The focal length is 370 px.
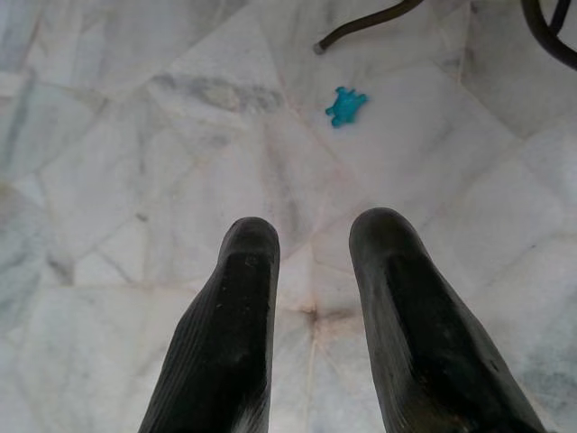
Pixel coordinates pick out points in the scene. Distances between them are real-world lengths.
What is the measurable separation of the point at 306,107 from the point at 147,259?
49.7 centimetres

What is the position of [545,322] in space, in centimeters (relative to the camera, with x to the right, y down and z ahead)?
(42.1, 18.2, 58.5)

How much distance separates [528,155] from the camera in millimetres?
663

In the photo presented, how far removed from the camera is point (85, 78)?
1040 millimetres

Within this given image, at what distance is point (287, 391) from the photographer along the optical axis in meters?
0.66

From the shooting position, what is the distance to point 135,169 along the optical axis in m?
0.90

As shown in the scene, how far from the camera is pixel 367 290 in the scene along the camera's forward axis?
0.288ft

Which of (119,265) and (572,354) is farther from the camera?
(119,265)

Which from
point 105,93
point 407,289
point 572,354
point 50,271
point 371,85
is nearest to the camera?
point 407,289

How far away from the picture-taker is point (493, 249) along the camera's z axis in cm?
63.1

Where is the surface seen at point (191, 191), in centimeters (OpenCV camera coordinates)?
(-22.2, -4.6, 84.0)

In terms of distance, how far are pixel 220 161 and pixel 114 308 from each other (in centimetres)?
40.8

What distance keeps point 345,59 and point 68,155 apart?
0.76m

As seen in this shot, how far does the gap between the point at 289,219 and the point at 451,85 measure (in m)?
0.45

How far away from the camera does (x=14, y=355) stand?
33.91 inches

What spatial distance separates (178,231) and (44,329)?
404 mm

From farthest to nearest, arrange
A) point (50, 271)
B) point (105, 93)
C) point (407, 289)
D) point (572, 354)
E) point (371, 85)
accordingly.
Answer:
1. point (105, 93)
2. point (50, 271)
3. point (371, 85)
4. point (572, 354)
5. point (407, 289)

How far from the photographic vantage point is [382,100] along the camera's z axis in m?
0.79

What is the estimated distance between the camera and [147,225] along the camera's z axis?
0.85m

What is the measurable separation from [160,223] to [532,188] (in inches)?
29.88

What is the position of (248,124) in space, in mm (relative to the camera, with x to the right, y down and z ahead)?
(-92, -203, 847)

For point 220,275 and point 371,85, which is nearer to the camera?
point 220,275

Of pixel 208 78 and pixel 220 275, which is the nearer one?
pixel 220 275
